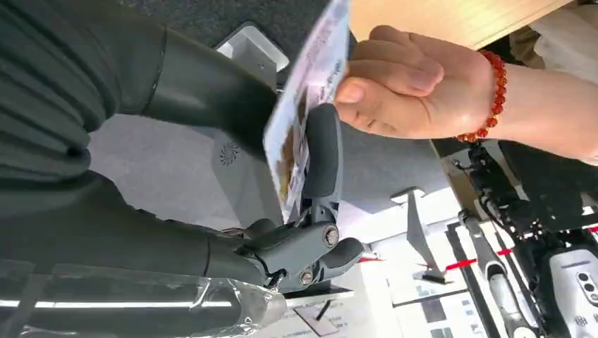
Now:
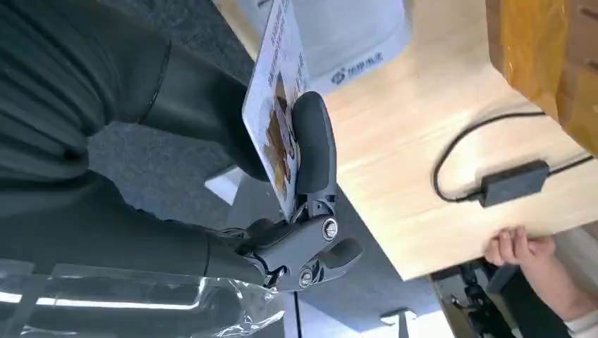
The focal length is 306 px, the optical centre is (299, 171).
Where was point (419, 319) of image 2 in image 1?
[428, 196]
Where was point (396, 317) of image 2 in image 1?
[406, 196]
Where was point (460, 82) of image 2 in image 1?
out of view
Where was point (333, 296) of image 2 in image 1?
[344, 180]
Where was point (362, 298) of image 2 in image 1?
[373, 180]
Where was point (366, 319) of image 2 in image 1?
[377, 200]
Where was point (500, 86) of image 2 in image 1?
out of view
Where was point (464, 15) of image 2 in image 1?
out of view
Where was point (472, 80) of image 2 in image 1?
out of view
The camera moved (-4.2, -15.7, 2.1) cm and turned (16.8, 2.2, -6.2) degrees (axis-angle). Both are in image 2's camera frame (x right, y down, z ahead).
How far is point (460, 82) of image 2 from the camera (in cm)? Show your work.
Match in image 1: out of view, so can't triangulate
Estimated depth ≈ 25.6 cm
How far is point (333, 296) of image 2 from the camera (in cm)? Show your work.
Match in image 1: (344, 180)
Lens distortion: small
Without the rotation = (344, 180) rotated by (-16.8, -2.2, 6.2) degrees = (328, 277)
Disparity in y = 277 - 296 = -19 px
Pixels from centre = 277 - 171 = 106 px
Depth = (focal length · move down - pixels from centre · move ahead) / disparity = (306 · (-15.7) - 106 · 2.1) / (-19) = (-4804.2 - 222.6) / (-19) = -5026.8 / (-19) = 264.6 cm
